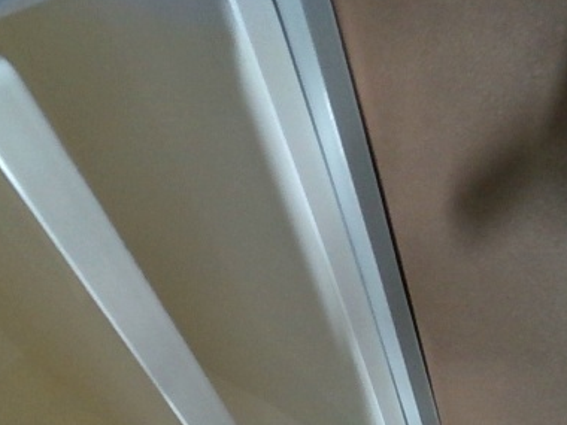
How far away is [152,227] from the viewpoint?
284mm

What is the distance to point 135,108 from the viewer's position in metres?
0.223

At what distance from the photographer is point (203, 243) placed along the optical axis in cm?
25.9

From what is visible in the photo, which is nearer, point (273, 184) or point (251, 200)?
point (273, 184)

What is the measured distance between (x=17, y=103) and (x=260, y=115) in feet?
0.243

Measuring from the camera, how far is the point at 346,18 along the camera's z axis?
0.519 feet

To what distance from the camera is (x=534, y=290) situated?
0.172 meters

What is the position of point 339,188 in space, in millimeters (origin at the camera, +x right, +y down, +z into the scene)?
(17, -7, 183)

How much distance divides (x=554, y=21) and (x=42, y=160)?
4.19 inches

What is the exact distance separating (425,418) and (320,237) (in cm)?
11.2

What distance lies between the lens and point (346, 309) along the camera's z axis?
0.205 meters

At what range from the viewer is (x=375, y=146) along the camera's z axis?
0.180 m

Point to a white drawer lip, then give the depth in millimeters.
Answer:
(114, 315), 125 millimeters

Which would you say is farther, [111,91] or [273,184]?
[111,91]

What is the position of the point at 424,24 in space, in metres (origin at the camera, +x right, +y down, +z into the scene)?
(0.033, -0.044, 0.145)

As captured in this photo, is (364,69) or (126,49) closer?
(364,69)

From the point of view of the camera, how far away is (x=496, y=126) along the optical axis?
0.488 ft

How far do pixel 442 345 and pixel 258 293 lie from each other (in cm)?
7.8
